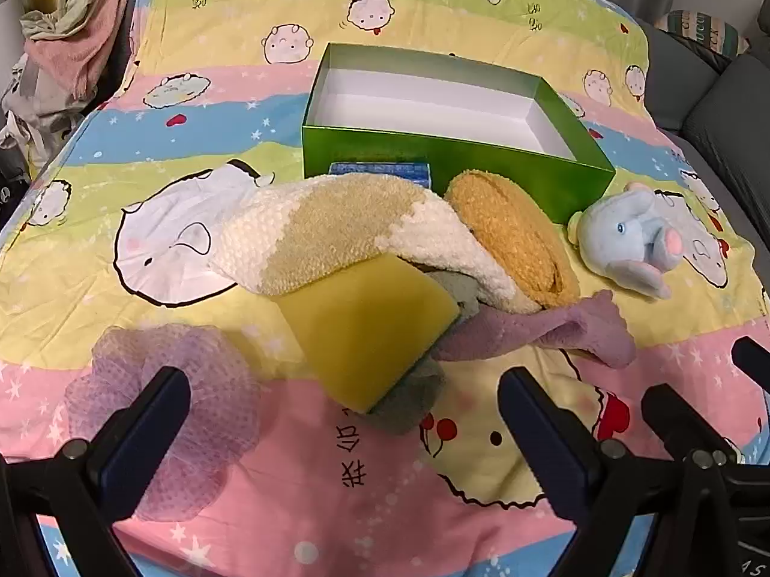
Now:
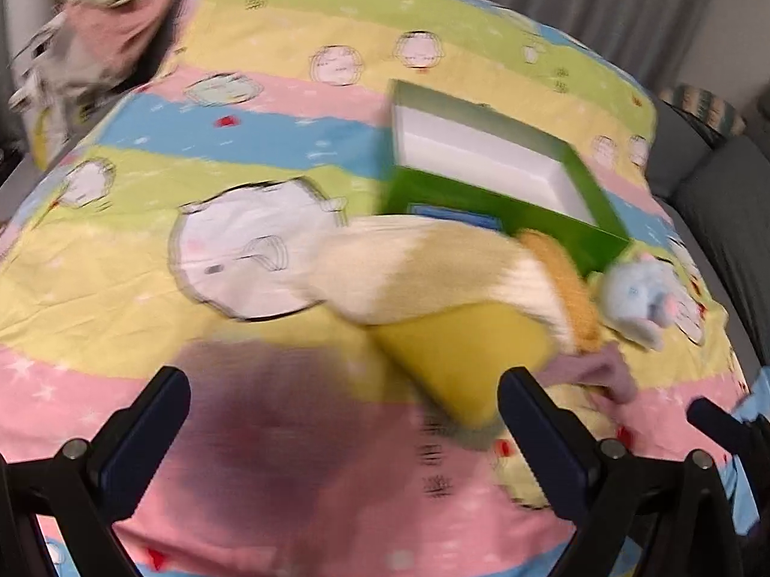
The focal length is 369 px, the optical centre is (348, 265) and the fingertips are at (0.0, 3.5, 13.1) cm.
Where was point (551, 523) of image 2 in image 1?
[504, 524]
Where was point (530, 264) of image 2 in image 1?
[434, 206]
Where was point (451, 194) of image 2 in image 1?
[373, 146]
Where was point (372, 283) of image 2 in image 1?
[263, 252]
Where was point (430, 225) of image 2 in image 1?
[322, 182]
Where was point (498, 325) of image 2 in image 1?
[389, 281]
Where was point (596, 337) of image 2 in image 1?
[559, 289]
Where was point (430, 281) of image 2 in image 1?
[314, 241]
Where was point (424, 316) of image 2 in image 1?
[312, 281]
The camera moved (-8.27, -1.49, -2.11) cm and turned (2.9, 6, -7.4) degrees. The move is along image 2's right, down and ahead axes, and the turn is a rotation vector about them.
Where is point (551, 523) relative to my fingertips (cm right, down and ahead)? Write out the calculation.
Same point in image 1: (504, 524)
Lens distortion: too large to triangulate
Depth ≈ 16.8 cm
Right of the camera ≈ 13.2 cm
Down from the camera ≈ 16.8 cm
From the fingertips = (right, down, depth) − fingertips = (13.2, 16.8, 16.8) − (0.0, 3.5, 13.1) = (13.2, 13.3, 3.7) cm
Would the fingertips close on that exact spot? no
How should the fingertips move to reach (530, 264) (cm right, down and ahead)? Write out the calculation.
Same point in image 1: (434, 206)
Lens distortion: too large to triangulate
Depth ≈ 20.2 cm
Right of the camera ≈ 10.9 cm
Down from the camera ≈ -0.1 cm
From the fingertips = (right, down, depth) − fingertips = (10.9, -0.1, 20.2) − (0.0, 3.5, 13.1) = (10.9, -3.6, 7.1) cm
Would the fingertips close on that exact spot? no
